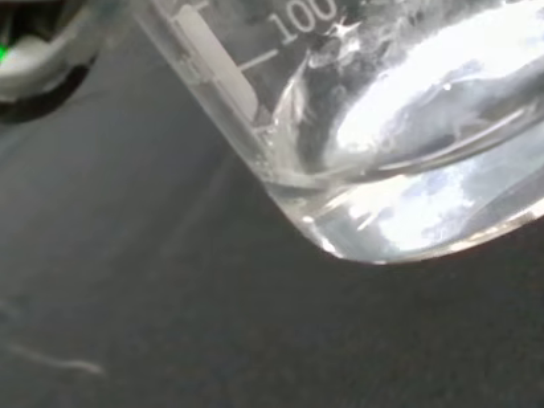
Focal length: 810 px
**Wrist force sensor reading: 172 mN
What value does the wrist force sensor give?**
The wrist force sensor reads 172 mN.

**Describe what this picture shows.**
A clear beaker with white markings and some clear liquid in it appears tilted in the view above a dark grey surface, with part of a pale device at the upper left.

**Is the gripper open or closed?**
That can't be told from this photo, as the gripper's jaws aren't clearly visible.

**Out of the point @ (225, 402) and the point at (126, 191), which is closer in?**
the point @ (225, 402)

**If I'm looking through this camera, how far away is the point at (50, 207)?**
38.1 cm

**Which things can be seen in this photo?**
A clear graduated beaker holding clear liquid, a dark grey surface, and part of a pale device with a small green light.

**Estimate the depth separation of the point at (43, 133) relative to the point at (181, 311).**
25.8 cm

